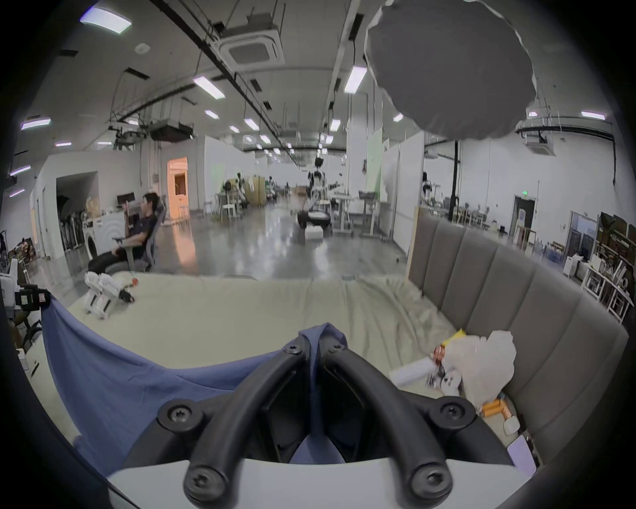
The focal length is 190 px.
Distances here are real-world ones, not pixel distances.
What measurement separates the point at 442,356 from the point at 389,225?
325.9cm

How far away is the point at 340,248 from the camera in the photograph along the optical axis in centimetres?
293.0

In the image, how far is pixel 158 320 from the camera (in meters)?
0.55

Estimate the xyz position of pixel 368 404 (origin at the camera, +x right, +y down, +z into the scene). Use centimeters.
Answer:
(1.8, 5.2, 5.1)

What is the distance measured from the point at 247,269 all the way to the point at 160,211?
122.1 centimetres

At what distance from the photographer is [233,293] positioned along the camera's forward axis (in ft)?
2.61

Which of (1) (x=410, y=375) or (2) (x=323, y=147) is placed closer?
(1) (x=410, y=375)

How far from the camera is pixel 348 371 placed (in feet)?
0.22

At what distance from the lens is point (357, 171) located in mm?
5215

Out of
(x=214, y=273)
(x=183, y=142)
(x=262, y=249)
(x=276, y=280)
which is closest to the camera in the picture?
(x=276, y=280)

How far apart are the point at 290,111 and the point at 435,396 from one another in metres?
8.06

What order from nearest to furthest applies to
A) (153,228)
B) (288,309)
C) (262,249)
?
(288,309) < (153,228) < (262,249)

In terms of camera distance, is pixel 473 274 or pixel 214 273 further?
pixel 214 273

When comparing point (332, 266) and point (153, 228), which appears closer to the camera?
point (153, 228)

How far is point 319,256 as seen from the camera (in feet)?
8.55

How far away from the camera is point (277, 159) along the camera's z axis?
21.270 ft

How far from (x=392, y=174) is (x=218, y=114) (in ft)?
21.59

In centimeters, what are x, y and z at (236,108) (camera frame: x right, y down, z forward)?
(-296.1, -526.9, 500.1)

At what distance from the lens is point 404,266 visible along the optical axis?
232.2 centimetres

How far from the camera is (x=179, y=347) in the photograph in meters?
0.46

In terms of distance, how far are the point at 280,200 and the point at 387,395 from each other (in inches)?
270.76

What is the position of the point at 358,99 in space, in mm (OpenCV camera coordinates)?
(1263, -4867, 4513)

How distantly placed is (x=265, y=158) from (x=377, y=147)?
4.71m
